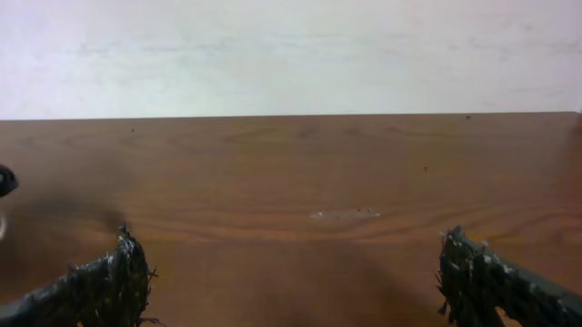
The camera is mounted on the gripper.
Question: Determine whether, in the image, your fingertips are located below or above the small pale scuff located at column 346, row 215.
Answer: below

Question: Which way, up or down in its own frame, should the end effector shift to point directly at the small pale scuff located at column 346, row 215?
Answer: down

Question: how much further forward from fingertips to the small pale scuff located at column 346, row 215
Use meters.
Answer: 0.22m

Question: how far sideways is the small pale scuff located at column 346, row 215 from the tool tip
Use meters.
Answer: 0.07m to the right

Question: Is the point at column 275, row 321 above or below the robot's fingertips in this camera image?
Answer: below

